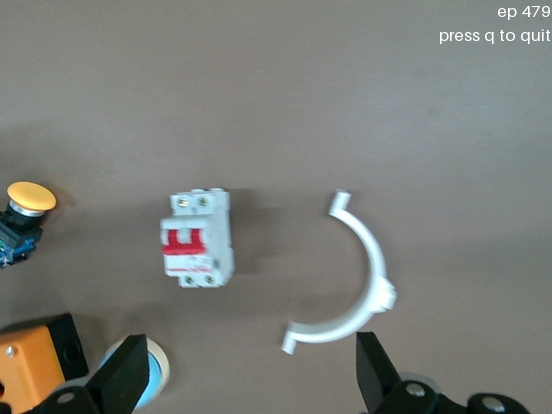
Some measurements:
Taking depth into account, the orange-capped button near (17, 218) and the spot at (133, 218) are 10.1 cm apart.
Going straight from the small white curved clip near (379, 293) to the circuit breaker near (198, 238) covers 15.7 cm.
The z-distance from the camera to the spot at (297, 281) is 32.0 cm.
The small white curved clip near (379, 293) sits 29.8 cm from the camera.
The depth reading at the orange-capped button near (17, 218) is 31.6 cm.
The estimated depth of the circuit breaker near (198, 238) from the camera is 26.1 cm.
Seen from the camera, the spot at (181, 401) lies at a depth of 35.0 cm.
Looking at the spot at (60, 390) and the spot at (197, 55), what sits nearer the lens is the spot at (60, 390).
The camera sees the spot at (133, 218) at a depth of 33.2 cm.
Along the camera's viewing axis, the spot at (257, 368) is 33.6 cm out.
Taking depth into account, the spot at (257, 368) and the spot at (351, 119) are 24.6 cm apart.
